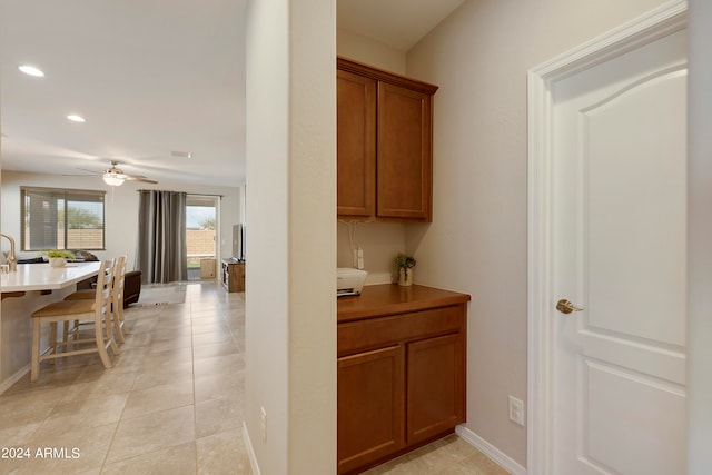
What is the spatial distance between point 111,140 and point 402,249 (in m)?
4.59

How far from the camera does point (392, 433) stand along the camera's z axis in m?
1.65

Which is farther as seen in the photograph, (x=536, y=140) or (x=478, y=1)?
(x=478, y=1)

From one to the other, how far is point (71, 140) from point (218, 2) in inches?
162

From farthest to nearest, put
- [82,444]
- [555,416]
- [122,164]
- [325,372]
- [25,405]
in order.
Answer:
[122,164] > [25,405] > [82,444] > [555,416] > [325,372]

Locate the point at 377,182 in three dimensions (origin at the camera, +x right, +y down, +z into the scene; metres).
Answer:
(0.13, -0.33, 1.91)

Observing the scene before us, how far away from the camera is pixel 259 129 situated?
1.48m

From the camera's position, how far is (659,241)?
1.20m

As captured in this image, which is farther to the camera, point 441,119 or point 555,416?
point 441,119

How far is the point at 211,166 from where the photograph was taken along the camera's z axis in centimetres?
604

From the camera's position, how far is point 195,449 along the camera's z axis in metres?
1.82

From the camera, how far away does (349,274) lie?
6.07ft

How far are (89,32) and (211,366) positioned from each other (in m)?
2.81

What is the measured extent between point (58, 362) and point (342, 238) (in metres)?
3.13

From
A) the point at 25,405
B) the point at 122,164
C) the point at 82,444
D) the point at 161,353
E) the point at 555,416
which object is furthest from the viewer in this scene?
the point at 122,164

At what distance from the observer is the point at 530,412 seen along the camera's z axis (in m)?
1.56

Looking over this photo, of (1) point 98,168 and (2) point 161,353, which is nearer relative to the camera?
(2) point 161,353

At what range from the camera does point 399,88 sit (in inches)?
78.3

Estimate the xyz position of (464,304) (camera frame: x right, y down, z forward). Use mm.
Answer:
(668, 411, 1912)

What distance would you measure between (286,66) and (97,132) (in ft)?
14.9

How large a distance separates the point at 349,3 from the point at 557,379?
2.43m

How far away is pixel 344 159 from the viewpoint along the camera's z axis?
1.78 meters

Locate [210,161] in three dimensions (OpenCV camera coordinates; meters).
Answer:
(-2.67, -1.39, 5.70)
